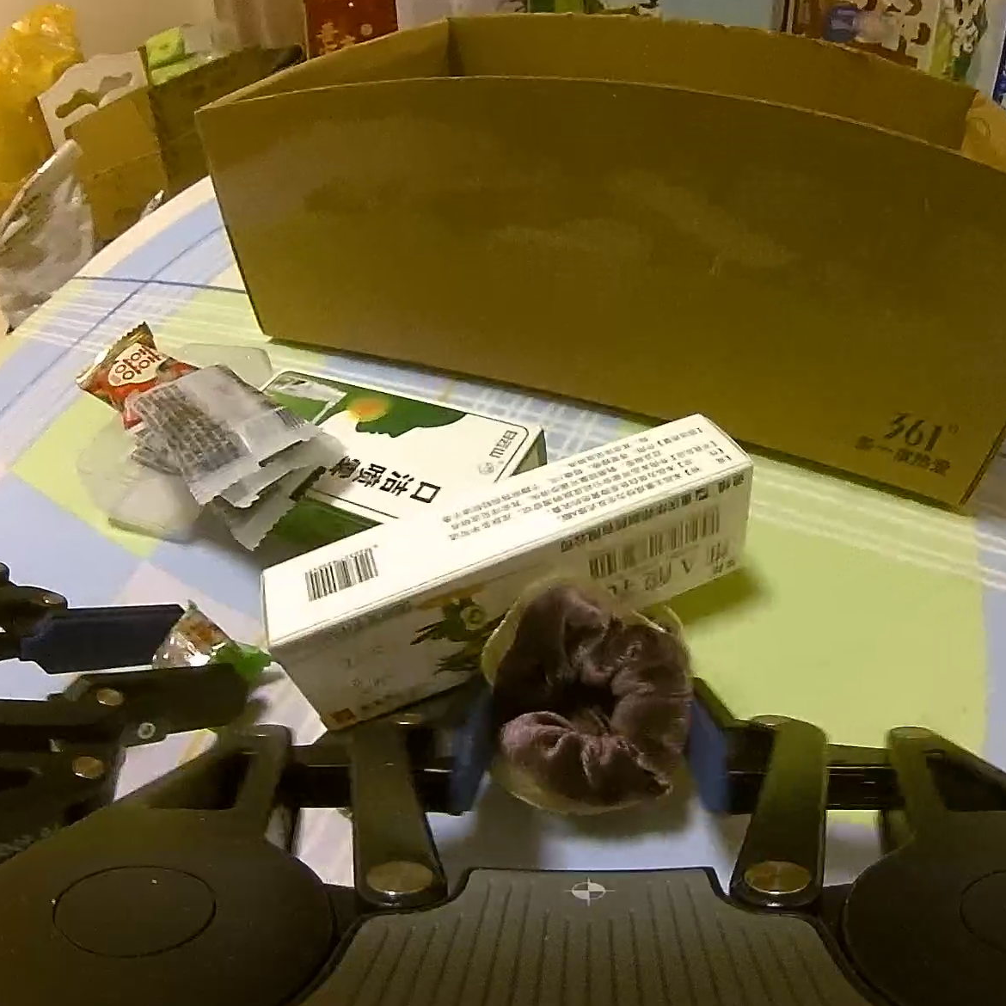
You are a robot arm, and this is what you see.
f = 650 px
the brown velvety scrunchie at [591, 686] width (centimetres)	4.1
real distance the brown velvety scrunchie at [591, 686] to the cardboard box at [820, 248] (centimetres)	13.8
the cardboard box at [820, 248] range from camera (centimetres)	16.5
